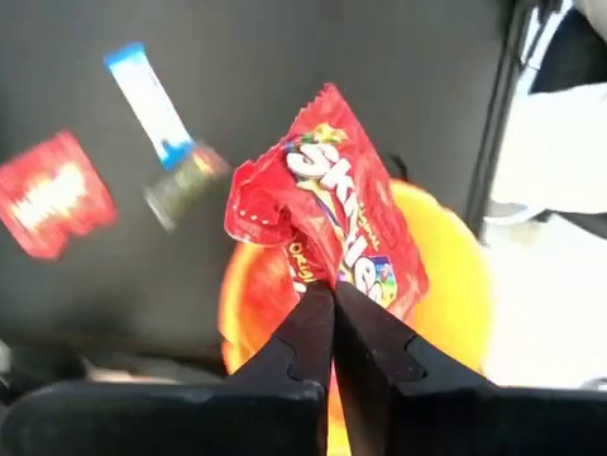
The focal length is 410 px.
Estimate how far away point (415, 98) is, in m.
0.380
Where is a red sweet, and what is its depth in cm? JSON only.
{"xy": [44, 191], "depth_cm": 32.1}
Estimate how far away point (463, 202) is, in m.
0.401
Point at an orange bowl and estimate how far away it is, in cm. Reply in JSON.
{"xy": [449, 317], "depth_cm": 28.0}
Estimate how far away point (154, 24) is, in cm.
32.8
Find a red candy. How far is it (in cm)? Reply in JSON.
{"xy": [312, 203], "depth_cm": 10.9}
